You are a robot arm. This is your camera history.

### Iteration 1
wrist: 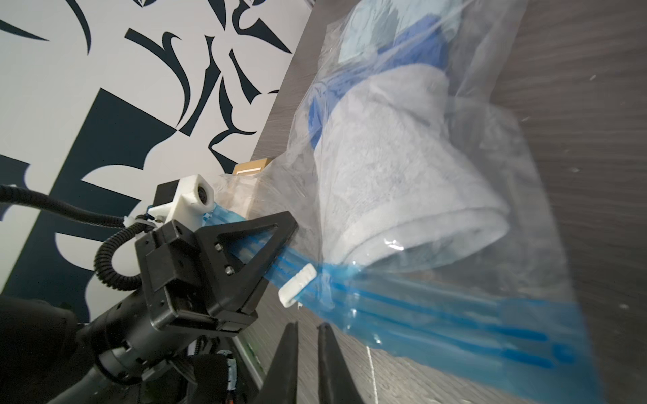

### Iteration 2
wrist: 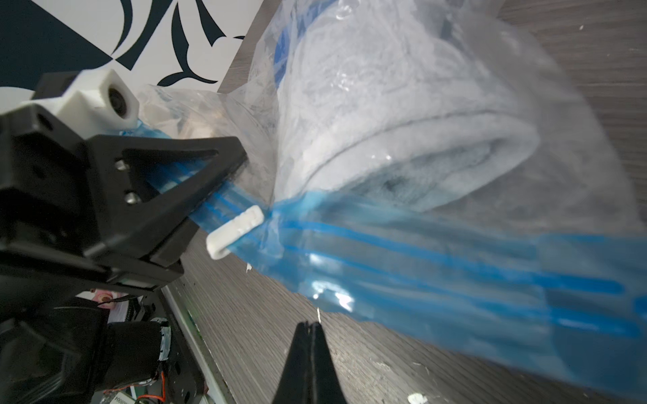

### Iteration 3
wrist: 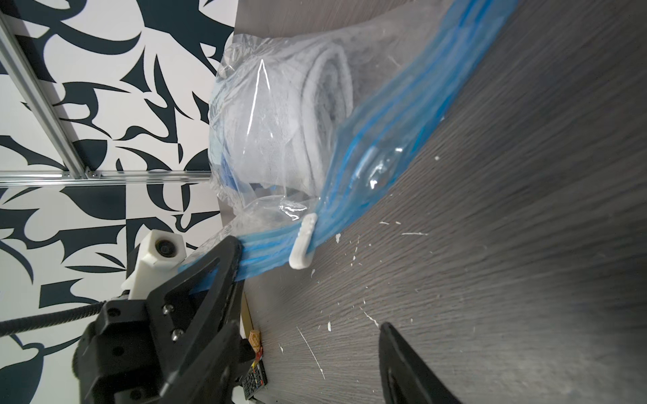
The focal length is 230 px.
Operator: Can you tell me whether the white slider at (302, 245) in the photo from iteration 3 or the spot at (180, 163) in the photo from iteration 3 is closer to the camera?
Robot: Of the white slider at (302, 245) in the photo from iteration 3 and the spot at (180, 163) in the photo from iteration 3, the shallower in depth is the white slider at (302, 245) in the photo from iteration 3.
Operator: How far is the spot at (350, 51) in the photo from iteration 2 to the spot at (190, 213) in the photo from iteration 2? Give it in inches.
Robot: The real-world distance between the spot at (350, 51) in the photo from iteration 2 and the spot at (190, 213) in the photo from iteration 2 is approximately 4.4 inches.
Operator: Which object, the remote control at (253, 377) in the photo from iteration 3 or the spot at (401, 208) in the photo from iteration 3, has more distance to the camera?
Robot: Of the remote control at (253, 377) in the photo from iteration 3 and the spot at (401, 208) in the photo from iteration 3, the camera is farther from the remote control at (253, 377) in the photo from iteration 3.
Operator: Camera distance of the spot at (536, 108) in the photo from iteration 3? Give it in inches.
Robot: The photo places the spot at (536, 108) in the photo from iteration 3 at a depth of 4.0 inches.
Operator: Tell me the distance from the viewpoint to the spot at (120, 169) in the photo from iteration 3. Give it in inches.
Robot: The spot at (120, 169) in the photo from iteration 3 appears at a camera distance of 30.5 inches.
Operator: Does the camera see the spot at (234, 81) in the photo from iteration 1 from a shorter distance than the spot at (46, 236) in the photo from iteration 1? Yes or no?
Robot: no
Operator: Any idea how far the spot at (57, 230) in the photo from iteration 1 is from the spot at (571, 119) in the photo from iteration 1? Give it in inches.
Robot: The spot at (571, 119) in the photo from iteration 1 lies at a distance from the spot at (57, 230) in the photo from iteration 1 of about 28.6 inches.
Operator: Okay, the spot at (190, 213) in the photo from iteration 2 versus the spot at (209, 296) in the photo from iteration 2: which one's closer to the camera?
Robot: Of the spot at (190, 213) in the photo from iteration 2 and the spot at (209, 296) in the photo from iteration 2, nearest the camera position is the spot at (190, 213) in the photo from iteration 2.
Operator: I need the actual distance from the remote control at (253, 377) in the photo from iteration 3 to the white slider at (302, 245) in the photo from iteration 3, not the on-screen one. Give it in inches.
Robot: As the crow flies, the remote control at (253, 377) in the photo from iteration 3 to the white slider at (302, 245) in the photo from iteration 3 is 21.7 inches.
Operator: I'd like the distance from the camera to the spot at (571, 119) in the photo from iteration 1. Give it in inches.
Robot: The camera depth at the spot at (571, 119) in the photo from iteration 1 is 6.7 inches.
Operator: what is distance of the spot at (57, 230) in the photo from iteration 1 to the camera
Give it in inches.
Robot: The distance from the camera to the spot at (57, 230) in the photo from iteration 1 comes out to 16.7 inches.
